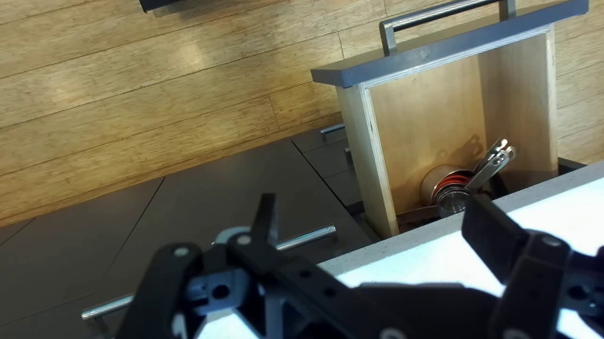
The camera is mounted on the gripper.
1. Is the spot at (7, 254) or the open drawer at pixel (424, 118) the nearer one?
(A) the spot at (7, 254)
(B) the open drawer at pixel (424, 118)
(B)
2. How far does the spot at (284, 55) sit from the open drawer at pixel (424, 118)?
(A) 1.720m
(B) 0.798m
(B)
3. How far is the spot at (446, 208) from where the picture was taken?
(A) 0.906m
(B) 0.494m
(C) 3.040m
(D) 1.659m
(B)
4. What's the depth of the spot at (284, 55) in this frame?
(A) 0.831m
(B) 1.215m
(B)
5. How far does the camera sit from the spot at (6, 142)?
(A) 1.126m
(B) 0.568m
(A)
6. Let me know the depth of the spot at (428, 246).
(A) 0.408m
(B) 0.675m
(A)
7. What distance separates the spot at (13, 125) from the camera?
(A) 1.117m
(B) 0.556m
(C) 0.276m
(A)
8. I need to know: is the spot at (198, 157) over 2m from the camera?
(A) No
(B) Yes
(A)
